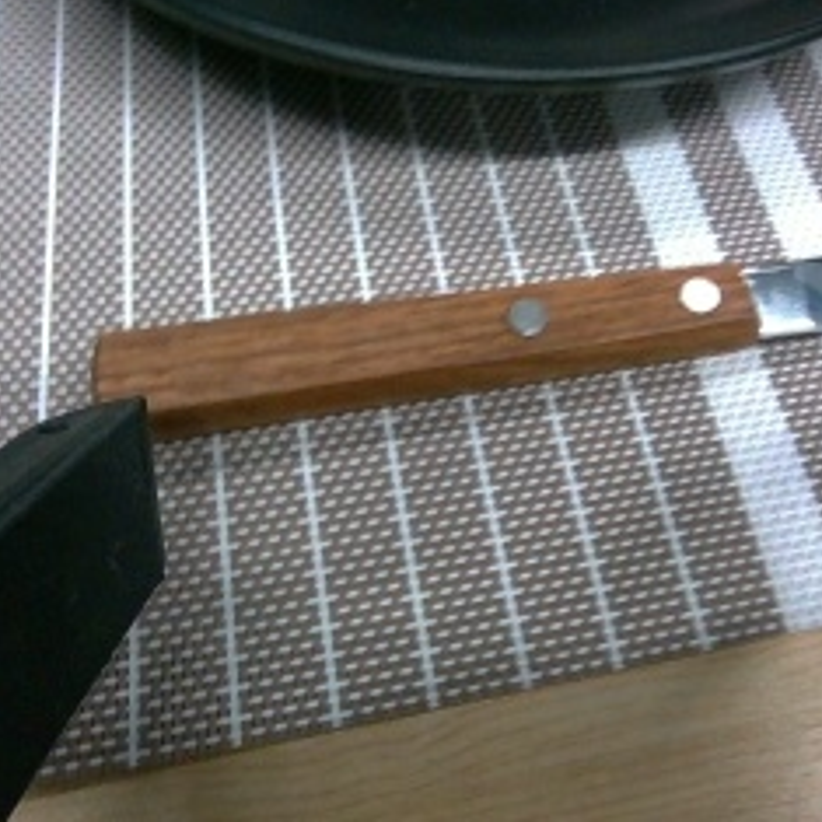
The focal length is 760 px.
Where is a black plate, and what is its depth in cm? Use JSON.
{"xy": [463, 33], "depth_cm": 12.2}
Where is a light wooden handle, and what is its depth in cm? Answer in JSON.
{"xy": [225, 376], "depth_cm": 10.5}
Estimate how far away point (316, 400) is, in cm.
10.8
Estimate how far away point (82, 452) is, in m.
0.073
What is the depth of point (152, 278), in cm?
12.4
